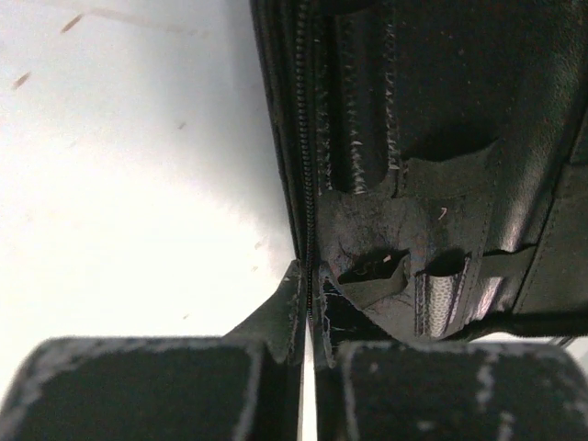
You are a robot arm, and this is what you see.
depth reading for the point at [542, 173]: 7 inches.
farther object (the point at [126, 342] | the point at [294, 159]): The point at [294, 159].
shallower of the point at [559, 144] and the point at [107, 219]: The point at [107, 219].
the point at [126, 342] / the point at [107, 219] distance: 4 inches.
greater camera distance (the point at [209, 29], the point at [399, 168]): The point at [399, 168].
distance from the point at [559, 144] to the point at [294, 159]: 5 inches.
